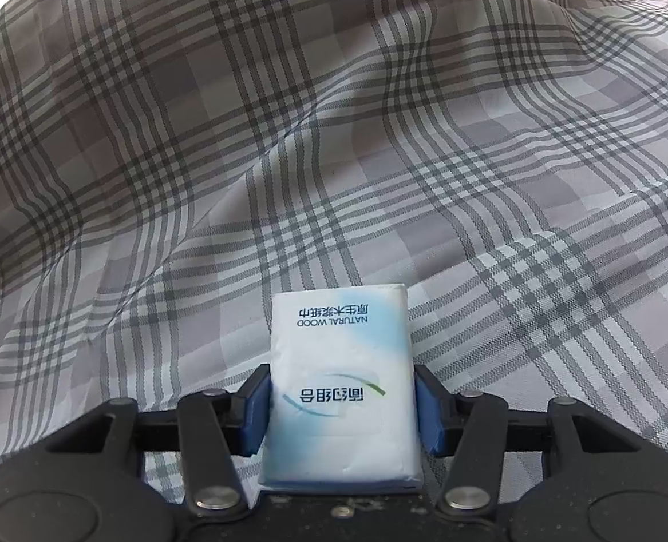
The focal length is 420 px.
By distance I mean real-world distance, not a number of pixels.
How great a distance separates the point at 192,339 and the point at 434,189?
0.501 ft

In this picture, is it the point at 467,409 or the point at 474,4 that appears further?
the point at 474,4

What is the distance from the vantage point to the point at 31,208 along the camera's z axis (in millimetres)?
266

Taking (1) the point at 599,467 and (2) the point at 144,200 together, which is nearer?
(1) the point at 599,467

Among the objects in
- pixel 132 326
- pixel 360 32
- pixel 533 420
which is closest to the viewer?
pixel 533 420

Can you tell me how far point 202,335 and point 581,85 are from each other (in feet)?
1.028

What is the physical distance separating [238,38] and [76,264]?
0.193 m

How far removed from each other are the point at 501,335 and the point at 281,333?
9.1 centimetres

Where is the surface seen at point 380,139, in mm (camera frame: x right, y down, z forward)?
(30, -85, 267)

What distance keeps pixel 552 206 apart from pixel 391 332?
12.7 centimetres

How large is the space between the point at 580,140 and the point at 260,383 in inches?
9.33

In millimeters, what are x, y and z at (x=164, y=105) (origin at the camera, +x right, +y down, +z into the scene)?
(-113, -110, 254)

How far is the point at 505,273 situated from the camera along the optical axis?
18.1 cm

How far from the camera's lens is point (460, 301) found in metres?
0.181

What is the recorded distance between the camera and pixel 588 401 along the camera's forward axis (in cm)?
13.8

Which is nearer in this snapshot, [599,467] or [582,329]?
[599,467]

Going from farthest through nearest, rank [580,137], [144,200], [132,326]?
[144,200], [580,137], [132,326]

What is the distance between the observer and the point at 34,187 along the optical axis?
0.846 ft

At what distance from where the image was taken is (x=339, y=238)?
22.3cm

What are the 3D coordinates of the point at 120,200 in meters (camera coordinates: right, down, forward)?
(-0.154, -0.051, 0.280)

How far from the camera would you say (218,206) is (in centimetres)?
23.9

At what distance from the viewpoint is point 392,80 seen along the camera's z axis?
258 mm

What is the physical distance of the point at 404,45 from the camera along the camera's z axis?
0.828 ft
